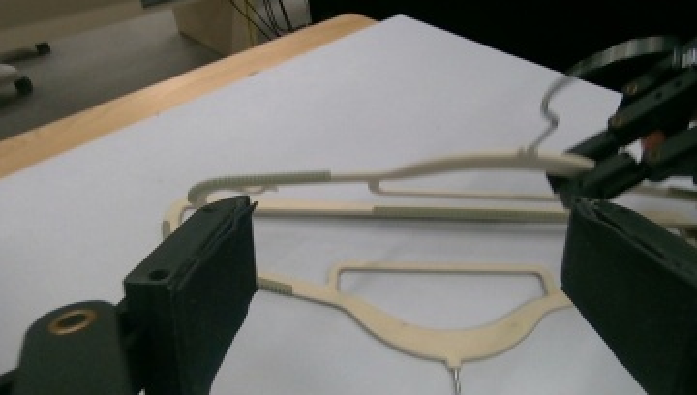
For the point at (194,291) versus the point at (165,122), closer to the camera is the point at (194,291).
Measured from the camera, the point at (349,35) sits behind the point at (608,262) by 50 cm.
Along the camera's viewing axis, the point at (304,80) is 49 cm out.
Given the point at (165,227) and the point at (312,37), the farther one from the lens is the point at (312,37).
